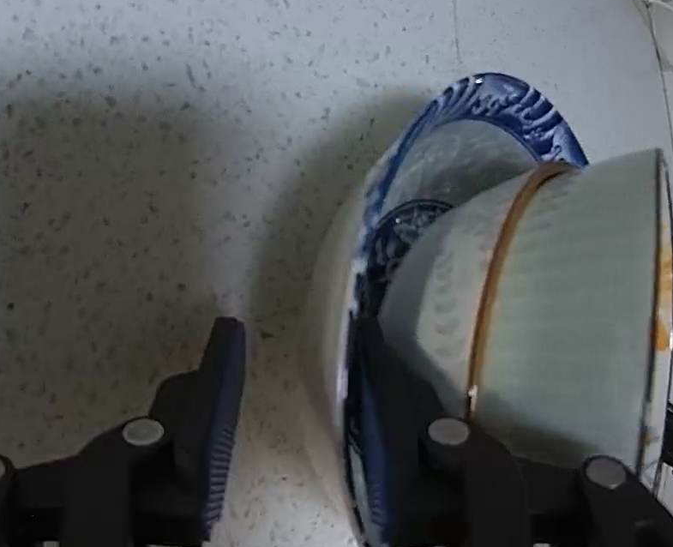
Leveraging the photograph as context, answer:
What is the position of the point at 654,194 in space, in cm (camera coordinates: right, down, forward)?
(6.0, -1.3, 8.5)

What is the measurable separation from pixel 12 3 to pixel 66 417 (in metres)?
0.098

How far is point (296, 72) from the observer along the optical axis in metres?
0.154

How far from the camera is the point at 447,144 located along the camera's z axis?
161mm

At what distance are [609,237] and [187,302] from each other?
0.098m

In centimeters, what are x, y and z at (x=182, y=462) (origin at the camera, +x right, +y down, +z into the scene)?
(-2.3, 3.0, 7.5)

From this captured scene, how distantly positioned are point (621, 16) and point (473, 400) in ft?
1.819

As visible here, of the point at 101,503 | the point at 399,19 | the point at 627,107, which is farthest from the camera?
the point at 627,107

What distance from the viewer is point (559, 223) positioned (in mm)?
96

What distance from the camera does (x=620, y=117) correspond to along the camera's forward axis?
399 mm

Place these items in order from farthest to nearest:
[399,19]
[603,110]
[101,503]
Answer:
1. [603,110]
2. [399,19]
3. [101,503]

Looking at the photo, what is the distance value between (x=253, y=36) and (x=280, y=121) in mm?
27

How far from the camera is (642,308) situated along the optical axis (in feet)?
0.257

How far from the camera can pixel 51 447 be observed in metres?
0.104

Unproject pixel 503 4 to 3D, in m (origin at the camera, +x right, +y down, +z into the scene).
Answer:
(0.096, -0.145, 0.255)

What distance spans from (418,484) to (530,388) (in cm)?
2.9

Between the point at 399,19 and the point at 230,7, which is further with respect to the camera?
the point at 399,19

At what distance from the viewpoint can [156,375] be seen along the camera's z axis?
0.123m

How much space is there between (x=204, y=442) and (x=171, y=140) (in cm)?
8.0

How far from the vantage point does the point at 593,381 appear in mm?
83

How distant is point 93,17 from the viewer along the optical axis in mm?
109

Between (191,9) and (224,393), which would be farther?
(191,9)

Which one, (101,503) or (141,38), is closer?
(101,503)
